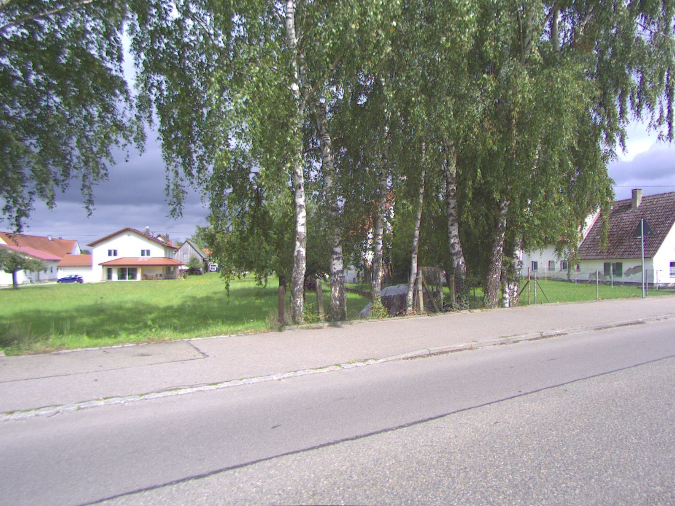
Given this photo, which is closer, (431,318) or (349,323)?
(349,323)

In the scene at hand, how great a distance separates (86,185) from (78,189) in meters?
0.17

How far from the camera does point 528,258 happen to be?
44.4 metres

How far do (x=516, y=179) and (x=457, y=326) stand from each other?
3655 mm

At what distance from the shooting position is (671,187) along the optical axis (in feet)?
115

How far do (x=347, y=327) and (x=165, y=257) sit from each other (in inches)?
2681

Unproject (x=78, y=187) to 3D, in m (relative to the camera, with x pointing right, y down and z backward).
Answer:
(-5.69, -1.39, -8.98)

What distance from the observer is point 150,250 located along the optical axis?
231 feet

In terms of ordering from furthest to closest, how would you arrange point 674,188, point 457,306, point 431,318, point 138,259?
point 138,259 > point 674,188 > point 457,306 > point 431,318

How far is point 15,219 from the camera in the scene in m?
6.97

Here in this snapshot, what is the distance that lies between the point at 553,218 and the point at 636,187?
3126 centimetres

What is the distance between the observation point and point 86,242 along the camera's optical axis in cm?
6714

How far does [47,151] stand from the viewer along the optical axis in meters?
7.50

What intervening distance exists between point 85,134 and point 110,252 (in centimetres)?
7022

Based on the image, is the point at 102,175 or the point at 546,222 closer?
the point at 102,175

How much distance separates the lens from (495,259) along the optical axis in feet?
39.2

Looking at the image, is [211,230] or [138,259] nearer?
[211,230]

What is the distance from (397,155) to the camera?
7.99 meters

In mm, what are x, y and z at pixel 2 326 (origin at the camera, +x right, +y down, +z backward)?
(-5488, 1160, -6646)

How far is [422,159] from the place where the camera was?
9.30m

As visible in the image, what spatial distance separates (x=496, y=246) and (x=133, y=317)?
14.4m

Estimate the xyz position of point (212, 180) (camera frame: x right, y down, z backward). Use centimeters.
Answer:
(-395, -220, -1302)

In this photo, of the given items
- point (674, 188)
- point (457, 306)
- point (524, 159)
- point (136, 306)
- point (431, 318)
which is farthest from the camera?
point (674, 188)
